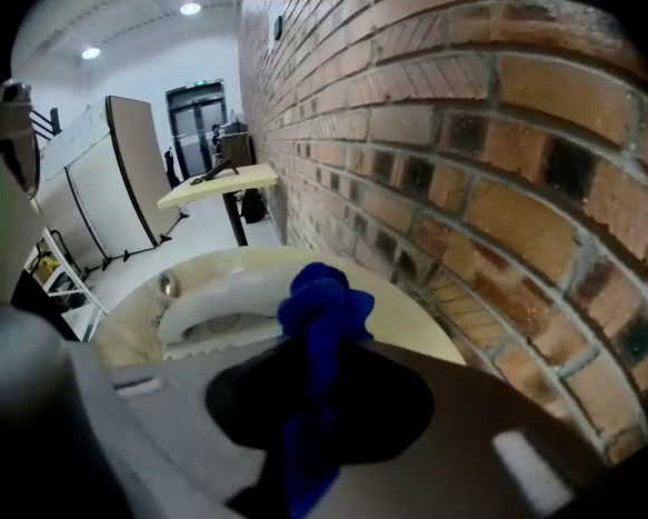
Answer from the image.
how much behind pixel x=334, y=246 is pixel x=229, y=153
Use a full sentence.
Relative to the camera, pixel x=229, y=153 is deeper than pixel x=334, y=246 by 151 centimeters.
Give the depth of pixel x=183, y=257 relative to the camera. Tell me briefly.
Pixel x=183, y=257 is at a depth of 140 centimeters.
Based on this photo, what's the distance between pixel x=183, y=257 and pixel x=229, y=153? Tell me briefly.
The distance separating pixel x=183, y=257 and pixel x=229, y=153 is roughly 163 centimeters.
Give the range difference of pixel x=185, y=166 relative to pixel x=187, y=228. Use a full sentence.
The additional distance from the camera to pixel x=185, y=166, beyond pixel x=187, y=228, is 212 centimeters.
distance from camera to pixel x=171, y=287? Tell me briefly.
The depth of pixel x=171, y=287 is 23 centimeters.
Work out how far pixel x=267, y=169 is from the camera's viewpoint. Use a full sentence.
The distance between the camera and pixel x=267, y=169 comes out to 95 centimeters.
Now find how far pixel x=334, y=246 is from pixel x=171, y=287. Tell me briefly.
distance from pixel x=171, y=287 to pixel x=334, y=246 is roughly 40 centimeters
